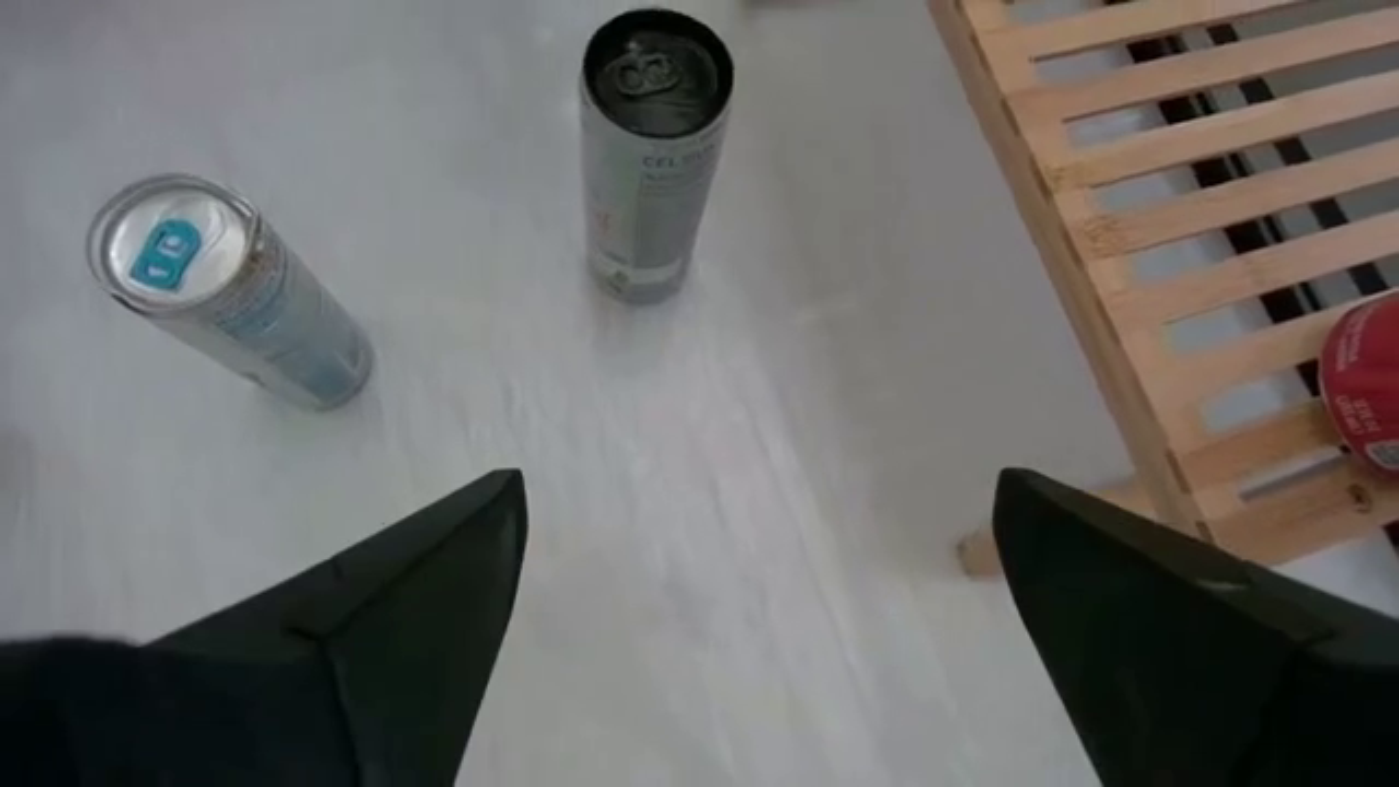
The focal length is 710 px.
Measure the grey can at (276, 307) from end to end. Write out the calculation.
Physical size ≈ 13.2 cm
Opposite edges: (106, 205), (370, 364)
Apparent size = √((370 − 106)² + (364 − 205)²) = 308 px
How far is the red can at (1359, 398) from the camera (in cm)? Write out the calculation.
Physical size ≈ 4.9 cm
Opposite edges: (1359, 307), (1359, 455)
Apparent size = 455 − 307 = 148 px
Depth = focal length × physical size ÷ apparent size = 710 × 4.9 ÷ 148 = 23.5 cm
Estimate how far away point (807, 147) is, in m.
0.436
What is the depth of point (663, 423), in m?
0.382
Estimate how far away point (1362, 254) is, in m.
0.256
